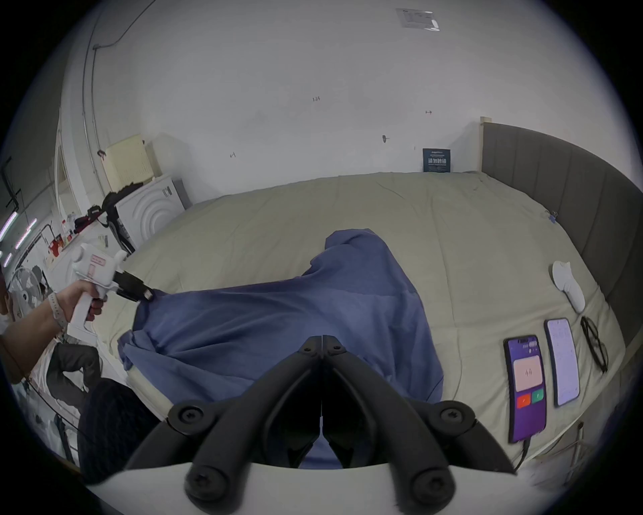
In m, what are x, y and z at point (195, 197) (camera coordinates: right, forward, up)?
(-1.093, 1.368, 0.526)

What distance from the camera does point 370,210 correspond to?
55.8 centimetres

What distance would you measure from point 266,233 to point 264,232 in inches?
0.65

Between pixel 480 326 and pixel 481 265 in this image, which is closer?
pixel 480 326

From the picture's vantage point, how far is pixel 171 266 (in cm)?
53.8

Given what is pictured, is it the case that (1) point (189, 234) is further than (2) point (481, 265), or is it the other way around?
(1) point (189, 234)

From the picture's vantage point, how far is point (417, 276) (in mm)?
325

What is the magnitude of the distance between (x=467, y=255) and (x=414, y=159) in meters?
0.84

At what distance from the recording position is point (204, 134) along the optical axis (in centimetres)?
101.4

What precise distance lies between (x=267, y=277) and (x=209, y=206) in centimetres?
94.9

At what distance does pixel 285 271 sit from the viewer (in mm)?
404

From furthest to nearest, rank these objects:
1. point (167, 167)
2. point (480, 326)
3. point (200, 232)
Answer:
point (167, 167) > point (200, 232) > point (480, 326)

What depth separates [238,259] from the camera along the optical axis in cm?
47.9

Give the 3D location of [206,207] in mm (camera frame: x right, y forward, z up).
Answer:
(-747, 1063, 330)

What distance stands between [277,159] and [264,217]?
627 millimetres

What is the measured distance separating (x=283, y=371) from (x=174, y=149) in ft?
6.07

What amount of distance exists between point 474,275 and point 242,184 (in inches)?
54.70

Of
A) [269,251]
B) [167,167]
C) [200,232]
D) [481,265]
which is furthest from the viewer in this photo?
[167,167]

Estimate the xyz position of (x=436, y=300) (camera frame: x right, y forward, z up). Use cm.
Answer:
(19.2, 27.6, -7.2)

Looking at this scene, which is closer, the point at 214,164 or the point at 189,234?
the point at 189,234

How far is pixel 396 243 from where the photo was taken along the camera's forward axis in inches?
16.20

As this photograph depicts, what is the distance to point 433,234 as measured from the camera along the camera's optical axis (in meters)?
0.41

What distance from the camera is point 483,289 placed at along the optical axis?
0.857 feet
